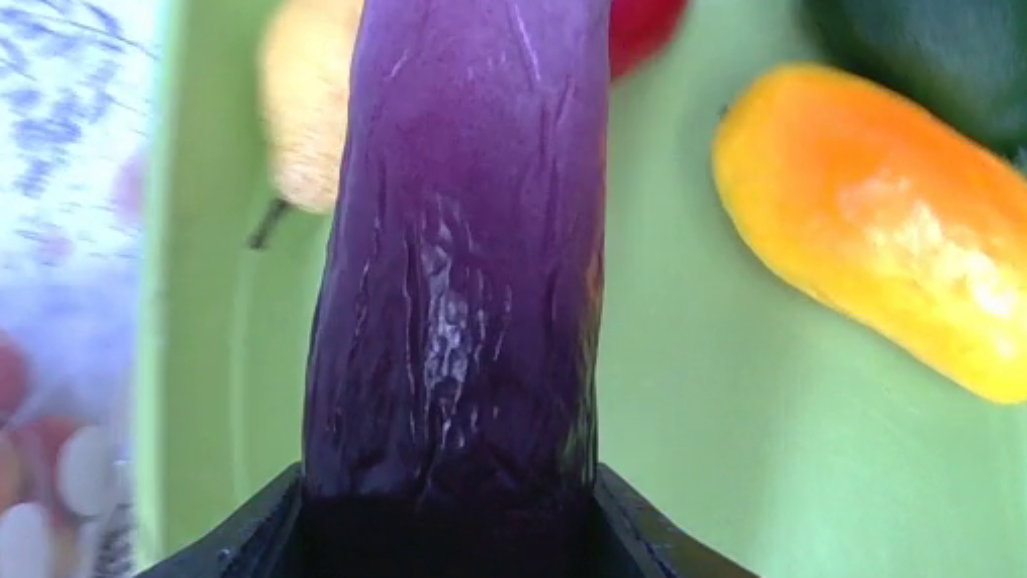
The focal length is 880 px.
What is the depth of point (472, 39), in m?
0.110
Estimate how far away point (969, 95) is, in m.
0.240
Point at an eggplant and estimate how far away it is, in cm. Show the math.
Location: (457, 267)
Endpoints: (317, 300), (598, 315)
Span in the image = sqrt((598 - 317)^2 + (315 - 300)^2) = 281 px
True span ≈ 3.8 cm
Depth = focal length * true span / span in the image = 880 * 3.8 / 281 = 11.9 cm
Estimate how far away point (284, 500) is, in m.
0.121
